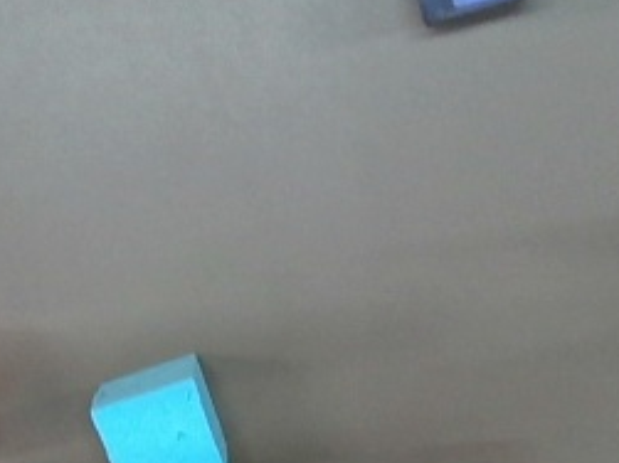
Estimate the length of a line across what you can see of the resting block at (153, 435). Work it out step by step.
Real size ≈ 6.0 cm
Endpoints: (108, 450), (215, 415)
Size in pixels = √((215 − 108)² + (450 − 415)²) = 113 px
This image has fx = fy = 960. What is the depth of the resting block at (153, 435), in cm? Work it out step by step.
Depth = focal length × real size ÷ size in pixels = 960 × 6.0 ÷ 113 = 51.0 cm
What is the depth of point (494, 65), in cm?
52.3
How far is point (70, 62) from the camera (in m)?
0.521
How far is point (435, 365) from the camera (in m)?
0.559
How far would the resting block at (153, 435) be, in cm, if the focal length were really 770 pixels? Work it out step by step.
Depth = focal length × real size ÷ size in pixels = 770 × 6.0 ÷ 113 = 40.9 cm
